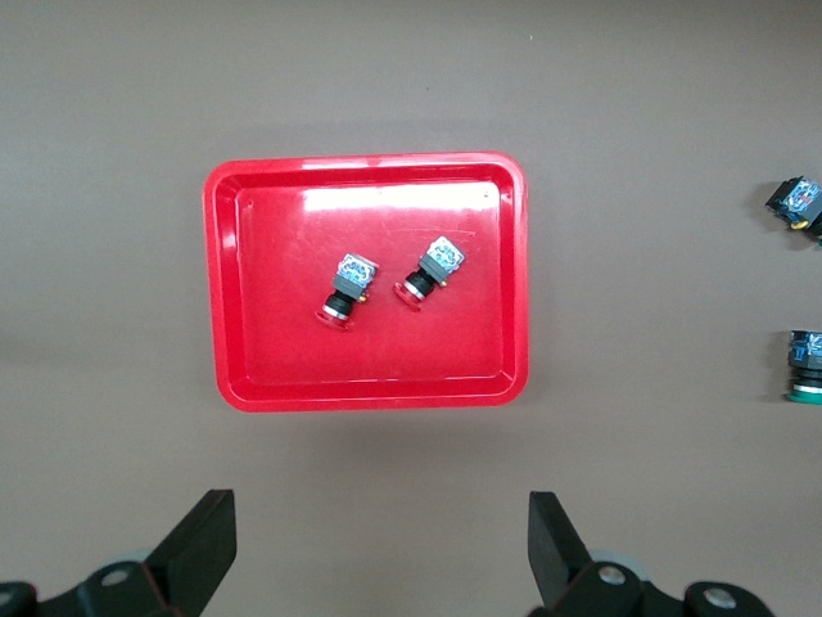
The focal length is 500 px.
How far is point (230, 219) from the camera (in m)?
0.533
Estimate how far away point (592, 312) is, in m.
0.547
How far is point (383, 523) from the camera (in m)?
0.576
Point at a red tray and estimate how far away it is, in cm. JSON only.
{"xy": [284, 219], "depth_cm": 53.8}
